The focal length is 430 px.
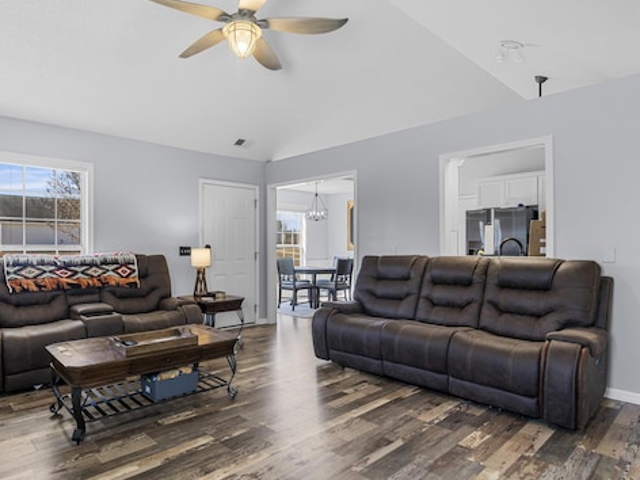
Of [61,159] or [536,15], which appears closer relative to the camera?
[536,15]

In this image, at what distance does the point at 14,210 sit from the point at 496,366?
4.71 metres

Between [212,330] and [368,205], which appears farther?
[368,205]

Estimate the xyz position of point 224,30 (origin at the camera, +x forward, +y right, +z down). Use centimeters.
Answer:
(282, -63, -137)

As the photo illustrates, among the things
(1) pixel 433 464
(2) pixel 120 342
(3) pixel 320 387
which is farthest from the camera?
(3) pixel 320 387

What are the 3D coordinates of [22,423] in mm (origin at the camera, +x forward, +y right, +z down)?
(2693, -1980, 1224)

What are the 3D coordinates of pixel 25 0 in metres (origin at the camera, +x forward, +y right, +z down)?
(2.92, -2.08, -1.69)

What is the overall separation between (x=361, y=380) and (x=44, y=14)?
3.81 m

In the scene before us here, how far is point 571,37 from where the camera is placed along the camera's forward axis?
130 inches

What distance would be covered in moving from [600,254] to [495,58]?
70.4 inches

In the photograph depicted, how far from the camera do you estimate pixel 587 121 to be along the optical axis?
12.0ft

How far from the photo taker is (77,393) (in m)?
2.51

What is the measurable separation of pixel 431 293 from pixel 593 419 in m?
1.49

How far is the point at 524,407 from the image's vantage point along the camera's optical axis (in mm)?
2981

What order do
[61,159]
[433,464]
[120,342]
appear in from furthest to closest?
[61,159] > [120,342] > [433,464]

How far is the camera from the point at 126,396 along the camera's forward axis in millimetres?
3161

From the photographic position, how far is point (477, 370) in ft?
10.4

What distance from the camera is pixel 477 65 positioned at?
4.29 m

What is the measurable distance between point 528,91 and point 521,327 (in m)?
2.37

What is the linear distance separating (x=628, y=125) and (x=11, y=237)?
5599 mm

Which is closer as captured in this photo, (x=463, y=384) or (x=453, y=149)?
(x=463, y=384)

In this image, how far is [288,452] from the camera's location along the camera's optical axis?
2.44 m

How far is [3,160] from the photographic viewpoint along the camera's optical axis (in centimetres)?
415
